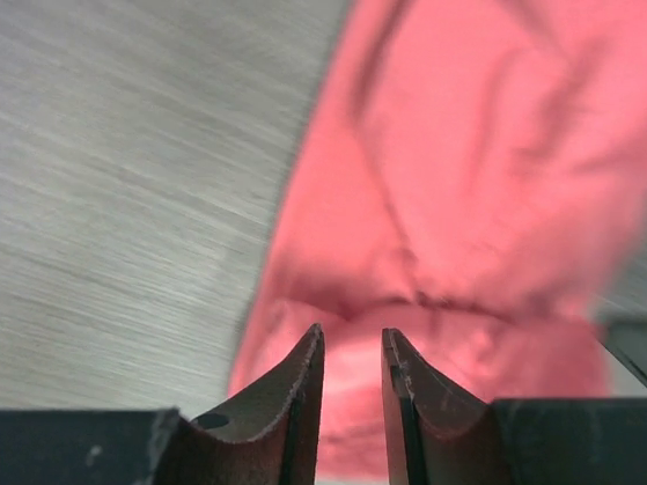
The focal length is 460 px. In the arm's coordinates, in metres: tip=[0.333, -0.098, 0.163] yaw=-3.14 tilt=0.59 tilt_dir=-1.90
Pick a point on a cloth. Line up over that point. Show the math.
Cloth: at (494, 144)
Spot straight below the gripper: (310, 239)
Gap right in the picture ≈ 0.106 m
Gap up in the picture ≈ 0.057 m
Picture right, in the arm's axes = (cos(yaw), sin(yaw)) = (cos(-3.14), sin(-3.14)) = (-1.000, -0.002)
Picture up, in the arm's axes = (-sin(yaw), cos(yaw)) = (0.002, -1.000)
Move = gap right * picture right + gap up * picture up = 0.106 * (-1.000, -0.002) + 0.057 * (0.002, -1.000) = (-0.106, -0.057) m
Goal = tip + move = (0.333, -0.098) + (-0.106, -0.057) = (0.227, -0.155) m
Distance to move = sqrt((-0.106)^2 + (-0.057)^2) = 0.120 m
Already lined up (within 0.02 m)? 0.120 >= 0.02, so no
